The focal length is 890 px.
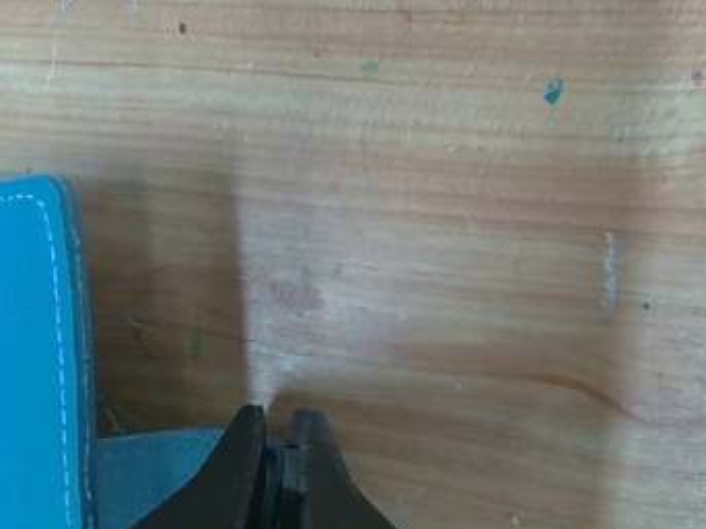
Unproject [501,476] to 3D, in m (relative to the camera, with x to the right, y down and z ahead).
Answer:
(0.024, 0.034, 0.143)

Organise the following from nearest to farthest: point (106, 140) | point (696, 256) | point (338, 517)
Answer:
point (338, 517) < point (696, 256) < point (106, 140)

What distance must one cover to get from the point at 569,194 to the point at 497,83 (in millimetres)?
21

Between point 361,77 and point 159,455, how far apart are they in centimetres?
7.3

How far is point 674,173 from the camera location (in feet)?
0.441

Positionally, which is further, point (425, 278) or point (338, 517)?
point (425, 278)

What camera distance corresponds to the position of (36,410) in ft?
0.462

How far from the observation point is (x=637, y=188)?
136 mm

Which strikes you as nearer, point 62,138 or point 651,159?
point 651,159

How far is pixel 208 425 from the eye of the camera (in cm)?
15.5

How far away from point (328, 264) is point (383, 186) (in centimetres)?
1.6

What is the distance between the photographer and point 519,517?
142mm

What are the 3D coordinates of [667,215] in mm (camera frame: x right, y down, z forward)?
(47, -7, 135)

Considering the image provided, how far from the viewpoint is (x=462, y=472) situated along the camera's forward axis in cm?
14.4

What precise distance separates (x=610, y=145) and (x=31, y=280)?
0.303 ft

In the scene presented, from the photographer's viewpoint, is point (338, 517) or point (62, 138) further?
point (62, 138)

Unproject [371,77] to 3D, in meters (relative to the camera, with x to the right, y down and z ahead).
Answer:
(0.003, -0.030, 0.145)

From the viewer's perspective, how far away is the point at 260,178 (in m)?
0.151

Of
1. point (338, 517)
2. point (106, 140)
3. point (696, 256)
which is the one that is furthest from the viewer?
point (106, 140)

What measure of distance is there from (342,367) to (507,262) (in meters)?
0.032

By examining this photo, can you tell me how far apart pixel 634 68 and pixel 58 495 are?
112 millimetres

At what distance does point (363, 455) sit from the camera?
148 millimetres

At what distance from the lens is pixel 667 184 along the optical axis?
0.135m
